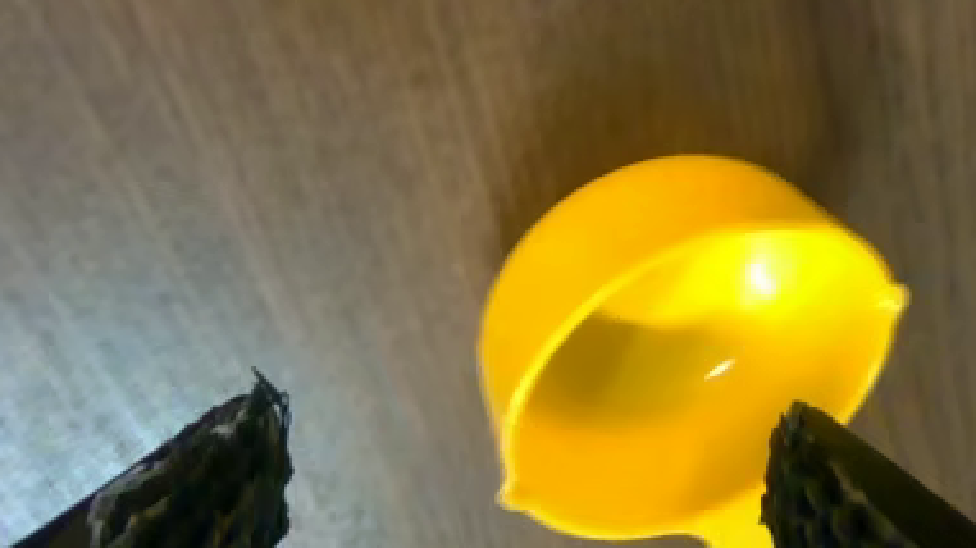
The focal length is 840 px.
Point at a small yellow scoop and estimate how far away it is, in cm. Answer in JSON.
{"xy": [698, 306], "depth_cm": 15.6}
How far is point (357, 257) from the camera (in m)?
0.138
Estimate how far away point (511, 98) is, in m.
0.135
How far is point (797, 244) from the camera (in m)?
0.134
